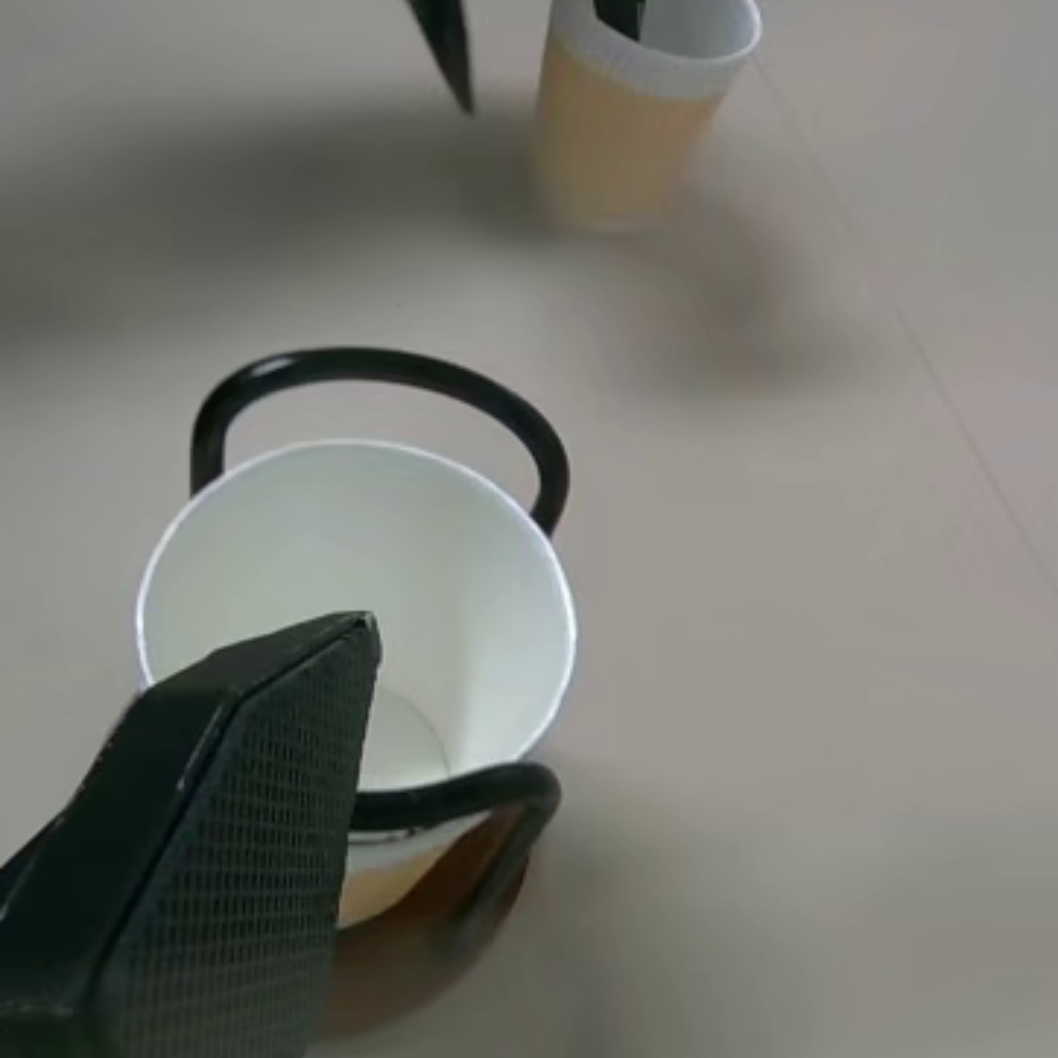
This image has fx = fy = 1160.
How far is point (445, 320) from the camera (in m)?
0.37
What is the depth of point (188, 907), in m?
0.07
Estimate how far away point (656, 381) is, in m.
0.39
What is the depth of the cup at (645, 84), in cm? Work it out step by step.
True size ≈ 6.2 cm
Edge pixels: (541, 71), (724, 95)
Size in the image = √((724 − 541)² + (95 − 71)²) = 185 px
Distance = focal length × true size ÷ size in the image = 1160 × 6.2 ÷ 185 = 38.9 cm
